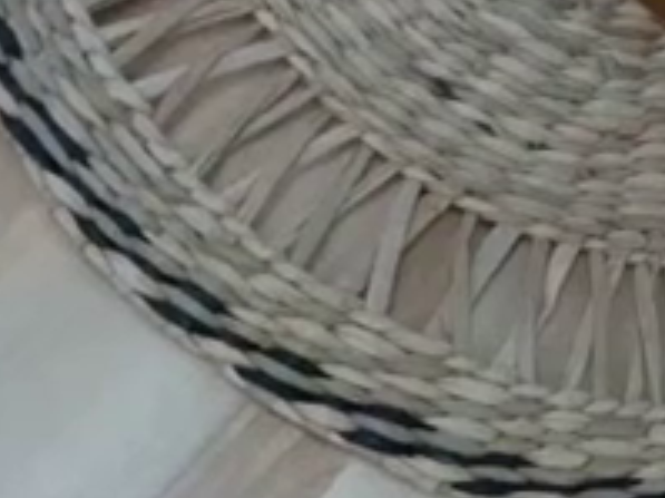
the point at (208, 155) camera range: 27.0 centimetres.
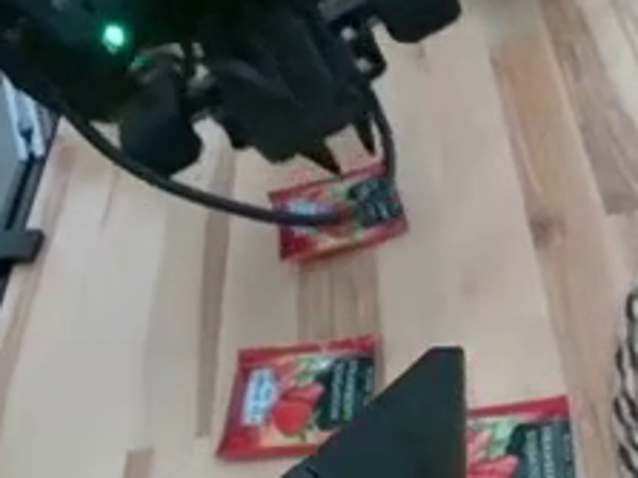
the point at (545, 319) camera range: 46.4 centimetres.
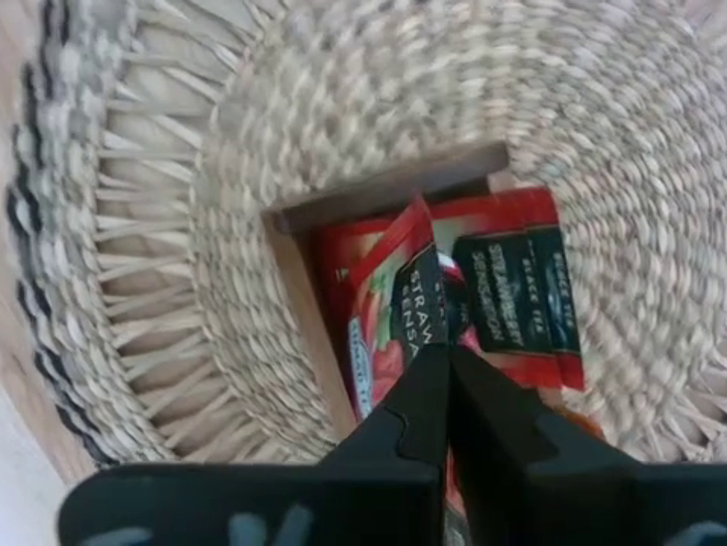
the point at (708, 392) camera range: 23.3 centimetres.
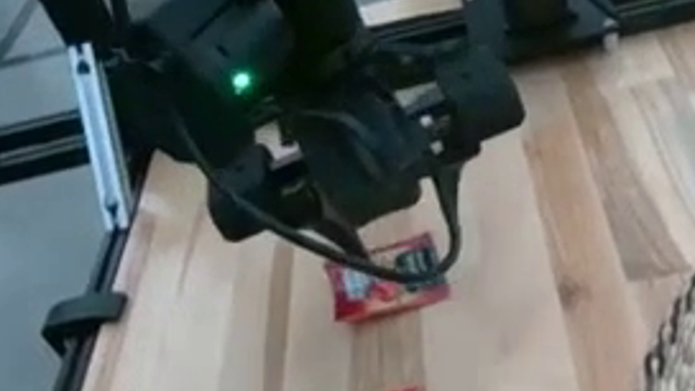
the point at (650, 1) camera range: 71.3 centimetres.
